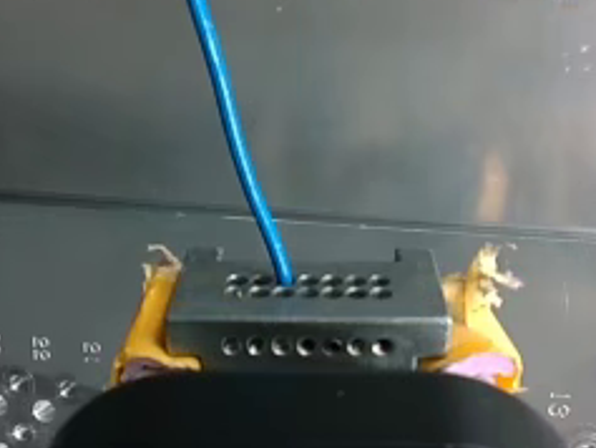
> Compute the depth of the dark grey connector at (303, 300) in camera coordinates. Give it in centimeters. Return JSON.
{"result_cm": 11.4}
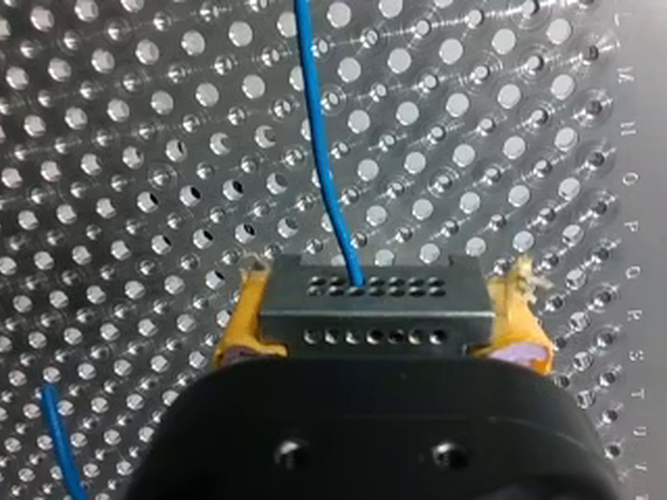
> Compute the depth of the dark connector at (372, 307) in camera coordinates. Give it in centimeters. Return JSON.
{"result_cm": 11.4}
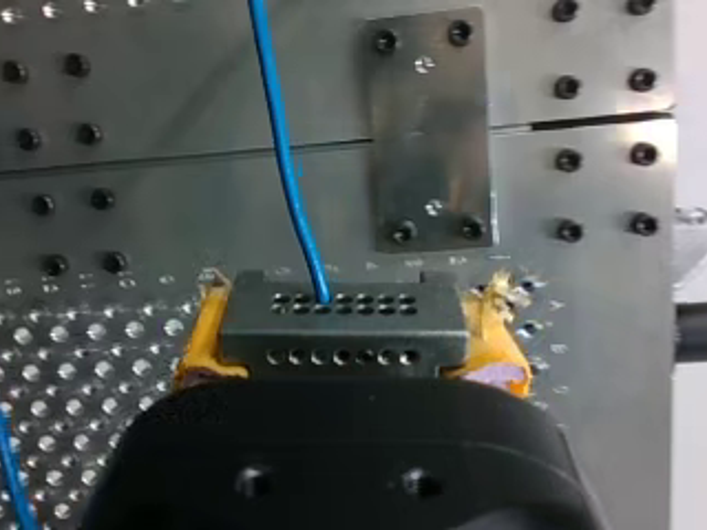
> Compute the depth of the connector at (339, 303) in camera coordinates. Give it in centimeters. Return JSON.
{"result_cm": 12.0}
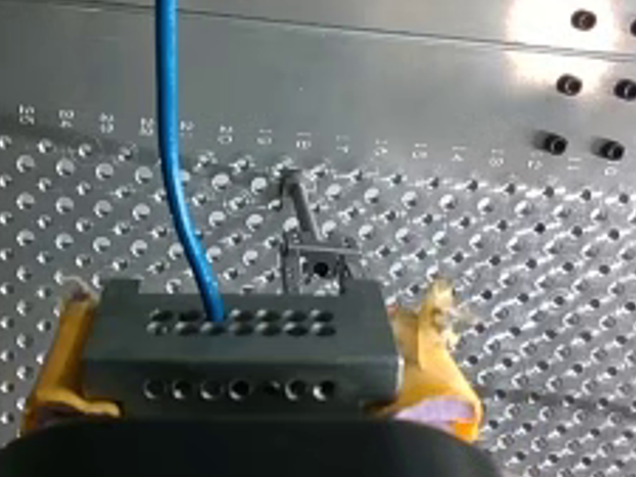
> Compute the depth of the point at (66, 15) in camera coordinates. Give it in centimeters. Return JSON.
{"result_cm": 40.2}
